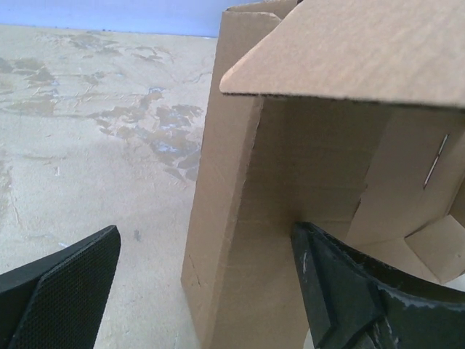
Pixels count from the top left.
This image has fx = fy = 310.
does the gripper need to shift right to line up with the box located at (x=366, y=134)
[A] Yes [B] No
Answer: A
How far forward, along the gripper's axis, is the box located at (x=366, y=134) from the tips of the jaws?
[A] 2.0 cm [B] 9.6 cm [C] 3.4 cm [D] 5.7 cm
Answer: A
